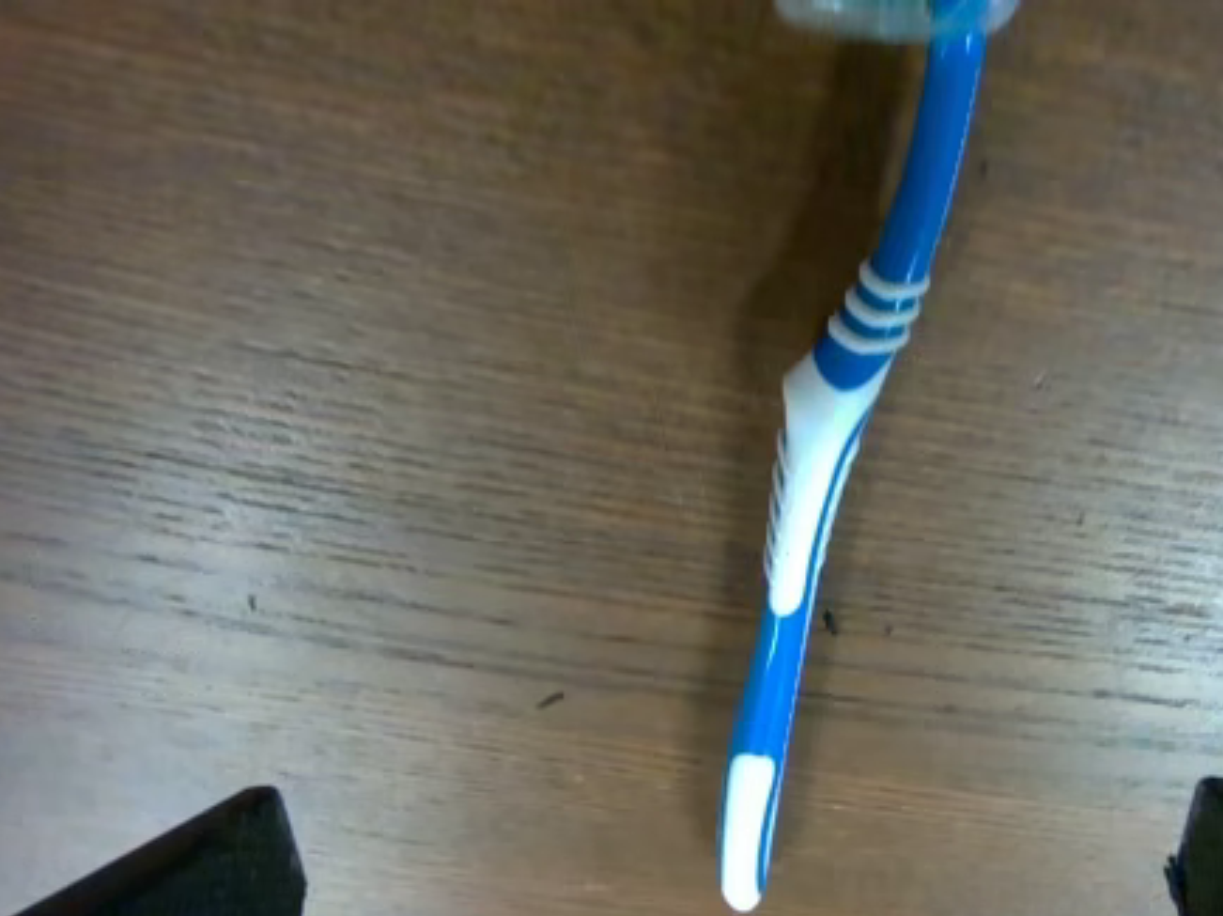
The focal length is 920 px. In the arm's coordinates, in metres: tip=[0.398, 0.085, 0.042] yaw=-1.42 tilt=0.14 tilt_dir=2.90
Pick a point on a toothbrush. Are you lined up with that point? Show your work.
Toothbrush: at (835, 379)
Spot straight below the gripper: (757, 598)
Offset right in the image ~ 0.008 m
Offset up in the image ~ 0.033 m
Image right, in the arm's axes = (cos(yaw), sin(yaw)) = (cos(-1.42), sin(-1.42)) = (0.150, -0.989)
Image up, in the arm's axes = (-sin(yaw), cos(yaw)) = (0.989, 0.150)
Move = offset right * image right + offset up * image up = 0.008 * (0.150, -0.989) + 0.033 * (0.989, 0.150) = (0.034, -0.003) m
New position = tip + move = (0.398, 0.085) + (0.034, -0.003) = (0.432, 0.082) m
Length of the move = sqrt(0.034**2 + (-0.003)**2) = 0.034 m
Lined up (within 0.02 m)? 0.034 >= 0.02, so no
